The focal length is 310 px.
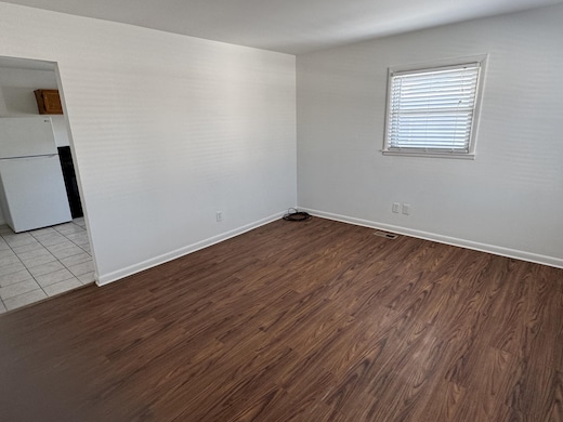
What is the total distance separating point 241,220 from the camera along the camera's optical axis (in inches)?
169

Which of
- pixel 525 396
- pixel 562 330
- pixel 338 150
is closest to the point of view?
pixel 525 396

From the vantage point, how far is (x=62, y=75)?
2.41m

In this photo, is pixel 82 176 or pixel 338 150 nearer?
pixel 82 176

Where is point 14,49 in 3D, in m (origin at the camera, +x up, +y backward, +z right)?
(1.17, -2.17, -1.93)

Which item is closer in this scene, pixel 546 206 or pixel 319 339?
pixel 319 339

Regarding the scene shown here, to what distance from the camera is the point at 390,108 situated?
383 centimetres

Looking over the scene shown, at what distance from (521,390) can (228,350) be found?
5.65 ft

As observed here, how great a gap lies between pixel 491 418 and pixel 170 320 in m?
2.10

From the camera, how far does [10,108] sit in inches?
177

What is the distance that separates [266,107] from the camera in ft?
14.0

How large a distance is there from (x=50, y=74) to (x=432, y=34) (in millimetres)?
5465

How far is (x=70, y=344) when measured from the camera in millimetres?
2161

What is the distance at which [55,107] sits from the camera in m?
4.73

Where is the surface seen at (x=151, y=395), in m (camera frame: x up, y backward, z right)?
(-1.06, -1.76, -0.75)

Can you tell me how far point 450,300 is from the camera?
2649mm

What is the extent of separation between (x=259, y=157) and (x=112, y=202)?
2.03 meters

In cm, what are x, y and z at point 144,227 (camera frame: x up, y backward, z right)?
(-17, -320, -144)

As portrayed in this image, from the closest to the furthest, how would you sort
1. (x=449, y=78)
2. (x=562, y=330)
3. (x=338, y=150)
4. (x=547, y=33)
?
(x=562, y=330) → (x=547, y=33) → (x=449, y=78) → (x=338, y=150)

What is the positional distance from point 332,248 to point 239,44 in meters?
2.67

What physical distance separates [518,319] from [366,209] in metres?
2.21

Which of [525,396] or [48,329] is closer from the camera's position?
[525,396]

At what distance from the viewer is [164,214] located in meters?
3.35
